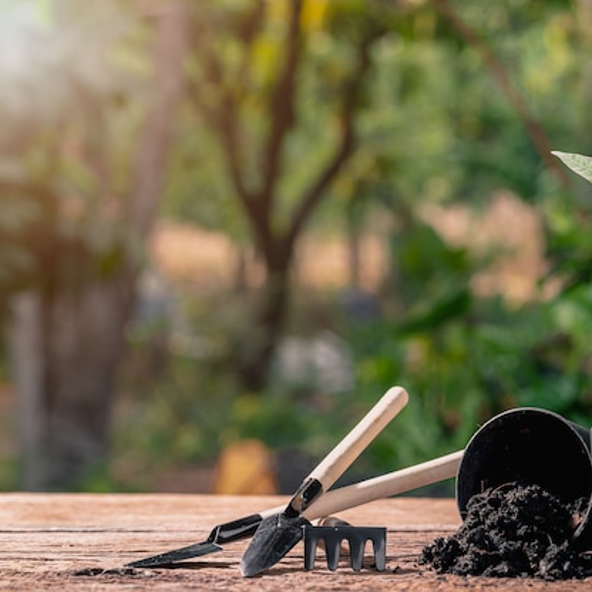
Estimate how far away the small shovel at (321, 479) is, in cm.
158.9
